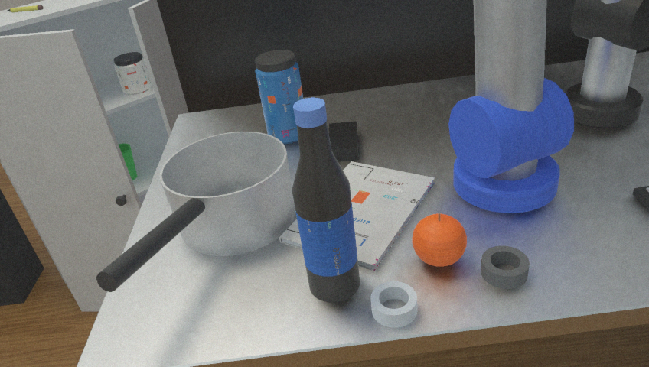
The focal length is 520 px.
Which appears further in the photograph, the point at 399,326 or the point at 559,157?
the point at 559,157

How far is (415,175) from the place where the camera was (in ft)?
2.501

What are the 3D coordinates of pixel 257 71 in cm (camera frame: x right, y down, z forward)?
(-11.1, -18.6, 85.5)

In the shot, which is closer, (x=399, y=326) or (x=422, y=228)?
(x=399, y=326)

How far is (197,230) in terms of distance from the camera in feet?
2.152

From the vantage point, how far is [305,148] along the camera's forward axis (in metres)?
0.493

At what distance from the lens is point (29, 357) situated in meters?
1.521

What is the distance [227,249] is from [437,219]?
10.58 inches

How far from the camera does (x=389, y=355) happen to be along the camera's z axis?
0.544m

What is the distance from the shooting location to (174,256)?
0.684m

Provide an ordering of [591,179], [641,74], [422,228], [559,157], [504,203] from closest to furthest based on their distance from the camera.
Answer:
[422,228], [504,203], [591,179], [559,157], [641,74]

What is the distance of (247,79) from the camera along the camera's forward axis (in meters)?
1.173

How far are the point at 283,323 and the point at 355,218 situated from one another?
0.616 feet

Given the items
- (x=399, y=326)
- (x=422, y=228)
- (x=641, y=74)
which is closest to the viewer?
(x=399, y=326)

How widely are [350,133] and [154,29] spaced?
74.5 centimetres

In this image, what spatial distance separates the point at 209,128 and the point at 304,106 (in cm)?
56.4

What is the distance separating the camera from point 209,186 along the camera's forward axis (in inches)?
30.90

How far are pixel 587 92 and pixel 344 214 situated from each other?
54.8 cm

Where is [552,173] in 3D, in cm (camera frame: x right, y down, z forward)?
(30.3, -1.4, 68.3)

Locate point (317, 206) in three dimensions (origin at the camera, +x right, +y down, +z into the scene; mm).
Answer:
(-6, 22, 509)

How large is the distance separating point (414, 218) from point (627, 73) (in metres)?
0.430

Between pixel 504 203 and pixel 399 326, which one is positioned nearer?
pixel 399 326

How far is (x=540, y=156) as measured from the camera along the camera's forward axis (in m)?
0.670
